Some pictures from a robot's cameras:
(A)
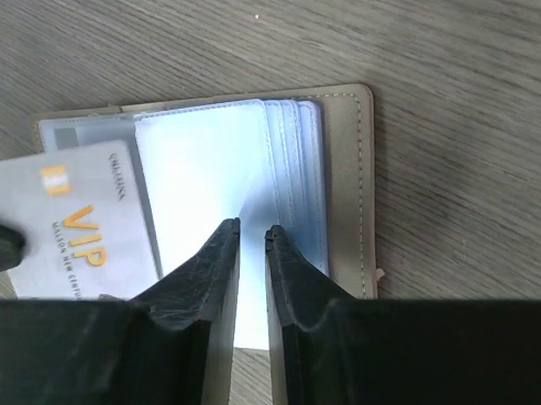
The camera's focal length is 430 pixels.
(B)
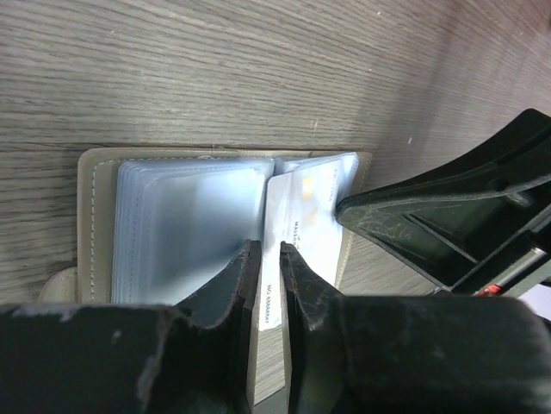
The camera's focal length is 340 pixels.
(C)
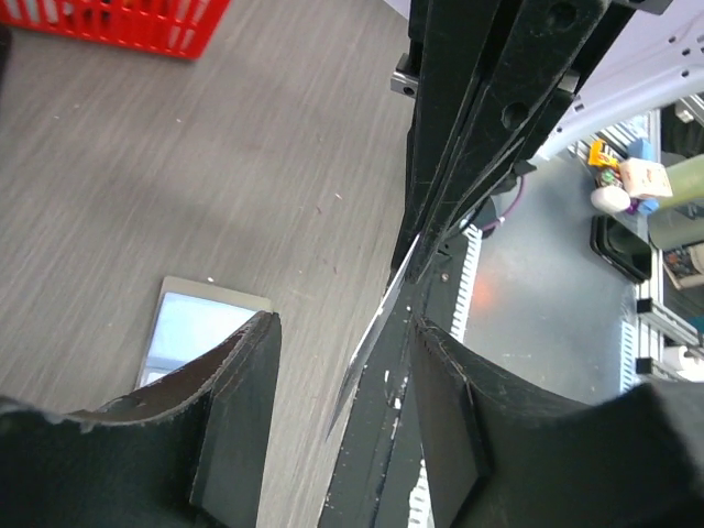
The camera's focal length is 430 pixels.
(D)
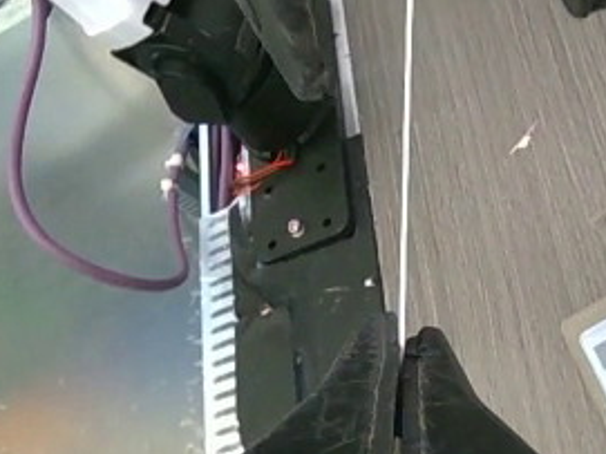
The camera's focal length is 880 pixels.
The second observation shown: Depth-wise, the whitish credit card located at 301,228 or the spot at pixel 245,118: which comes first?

the spot at pixel 245,118

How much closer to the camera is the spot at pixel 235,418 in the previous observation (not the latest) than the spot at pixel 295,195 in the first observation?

6 centimeters

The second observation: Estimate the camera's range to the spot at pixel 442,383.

3 centimeters

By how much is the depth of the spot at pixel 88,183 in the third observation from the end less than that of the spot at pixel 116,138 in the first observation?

7 centimeters

